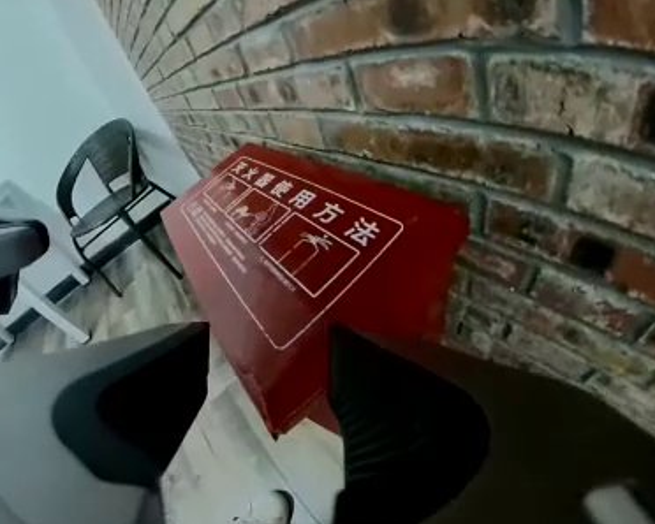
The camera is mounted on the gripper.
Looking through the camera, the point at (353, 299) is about 178 mm away.
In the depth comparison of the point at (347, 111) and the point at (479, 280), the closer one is the point at (347, 111).
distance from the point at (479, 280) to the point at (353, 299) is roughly 200 mm
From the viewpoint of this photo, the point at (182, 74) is 470 mm away.
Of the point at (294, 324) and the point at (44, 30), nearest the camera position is the point at (294, 324).
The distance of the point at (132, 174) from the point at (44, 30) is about 890 mm.
